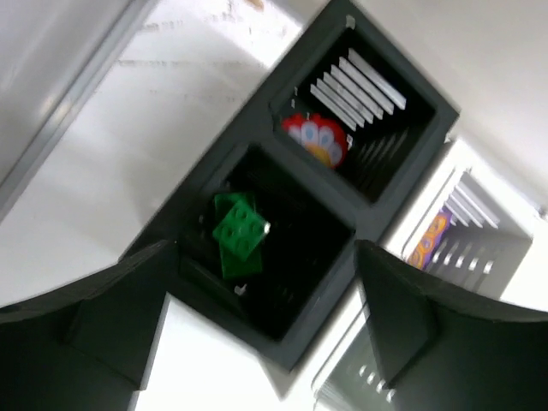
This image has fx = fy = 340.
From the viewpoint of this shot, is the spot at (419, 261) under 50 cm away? yes
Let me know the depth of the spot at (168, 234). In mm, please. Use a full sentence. From the lens, the spot at (168, 234) is about 160 mm away.
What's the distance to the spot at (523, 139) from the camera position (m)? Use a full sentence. From the lens, the spot at (523, 139) is about 0.338 m away.
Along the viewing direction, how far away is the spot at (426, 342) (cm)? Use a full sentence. Measured from the camera, the spot at (426, 342) is 7.9 cm away.
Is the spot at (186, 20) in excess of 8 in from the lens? yes
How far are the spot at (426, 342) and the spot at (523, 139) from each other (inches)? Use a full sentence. The vector from the spot at (426, 342) to the spot at (523, 139) has a length of 13.9 in.
